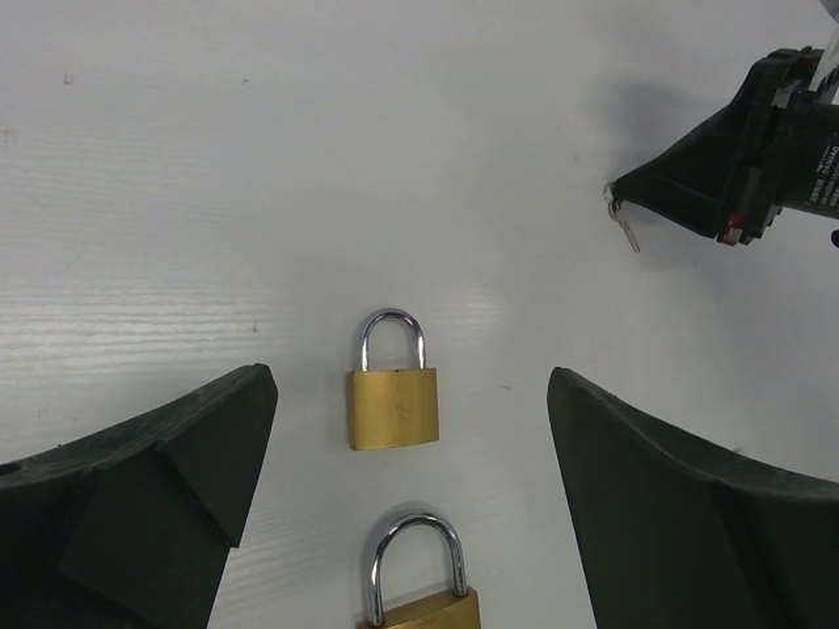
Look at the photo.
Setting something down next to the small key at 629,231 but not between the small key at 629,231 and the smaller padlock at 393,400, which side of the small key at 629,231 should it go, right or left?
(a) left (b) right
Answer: b
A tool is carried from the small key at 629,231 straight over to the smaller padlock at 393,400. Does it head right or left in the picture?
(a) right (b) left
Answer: b
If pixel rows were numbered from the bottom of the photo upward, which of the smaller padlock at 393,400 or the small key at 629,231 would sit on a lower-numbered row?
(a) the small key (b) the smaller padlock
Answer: b
